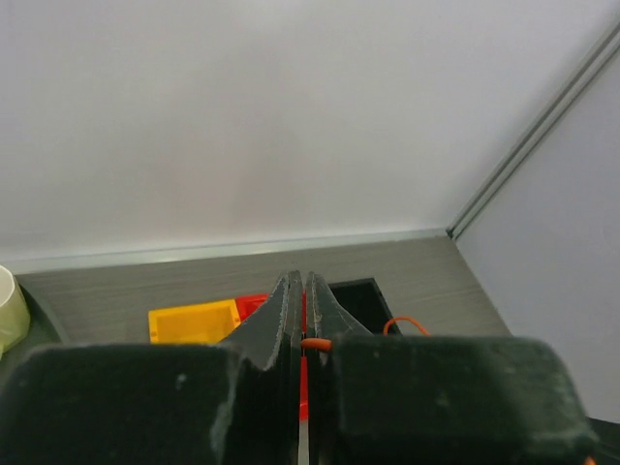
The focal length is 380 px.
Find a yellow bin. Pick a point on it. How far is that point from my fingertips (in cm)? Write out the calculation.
Where the fingertips would meet: at (302, 281), depth ≈ 14.9 cm
Yellow bin: at (205, 322), depth ≈ 56.1 cm
Forward = object depth - fingertip depth = 56.1 - 14.9 = 41.2 cm
Right of the fingertips ≈ -15.2 cm
Down from the fingertips ≈ 11.1 cm
Distance = √(forward² + right² + down²) = √(41.2² + (-15.2)² + 11.1²) = 45.3 cm
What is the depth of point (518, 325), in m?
0.793
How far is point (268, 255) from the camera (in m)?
0.728
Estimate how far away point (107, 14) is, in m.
0.387
